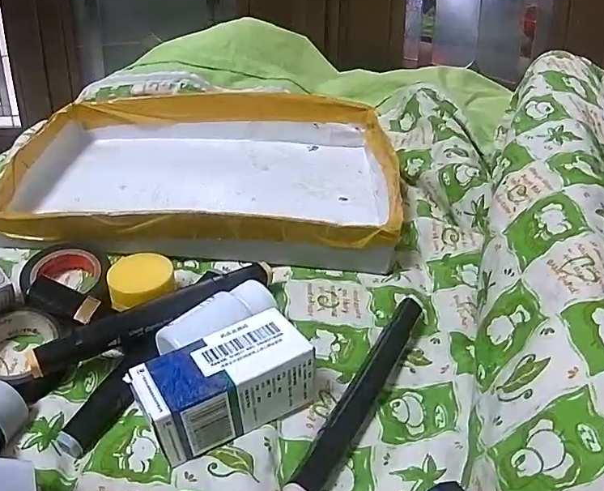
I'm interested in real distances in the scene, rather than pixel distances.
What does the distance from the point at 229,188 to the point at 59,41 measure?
4.248ft

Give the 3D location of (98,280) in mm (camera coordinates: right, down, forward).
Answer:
(-127, 20, 293)

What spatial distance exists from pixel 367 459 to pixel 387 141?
0.261 metres

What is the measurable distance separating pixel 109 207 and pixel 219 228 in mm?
120

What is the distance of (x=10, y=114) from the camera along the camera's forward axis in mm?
1525

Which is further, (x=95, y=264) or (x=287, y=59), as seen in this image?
(x=287, y=59)

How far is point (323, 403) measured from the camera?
236 mm

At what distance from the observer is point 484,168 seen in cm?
42.1

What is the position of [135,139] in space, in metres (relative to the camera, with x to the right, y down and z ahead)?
(-0.160, -0.110, 0.470)

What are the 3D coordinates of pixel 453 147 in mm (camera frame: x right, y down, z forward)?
(135, -90, 422)

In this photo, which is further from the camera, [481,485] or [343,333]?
[343,333]

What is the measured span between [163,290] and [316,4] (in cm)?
107.2

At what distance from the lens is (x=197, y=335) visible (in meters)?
0.235

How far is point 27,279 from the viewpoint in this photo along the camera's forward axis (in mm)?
283

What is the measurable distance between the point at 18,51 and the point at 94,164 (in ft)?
4.327

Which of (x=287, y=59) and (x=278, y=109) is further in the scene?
(x=287, y=59)

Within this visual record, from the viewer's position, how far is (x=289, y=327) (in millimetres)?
224

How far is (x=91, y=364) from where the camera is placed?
248 mm

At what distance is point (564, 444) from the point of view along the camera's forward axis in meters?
0.137

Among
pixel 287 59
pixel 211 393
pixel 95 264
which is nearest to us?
pixel 211 393

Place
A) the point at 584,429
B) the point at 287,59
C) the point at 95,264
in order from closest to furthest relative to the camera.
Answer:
the point at 584,429 → the point at 95,264 → the point at 287,59

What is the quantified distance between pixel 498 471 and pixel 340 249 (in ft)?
0.621

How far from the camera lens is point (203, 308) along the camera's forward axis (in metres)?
0.249
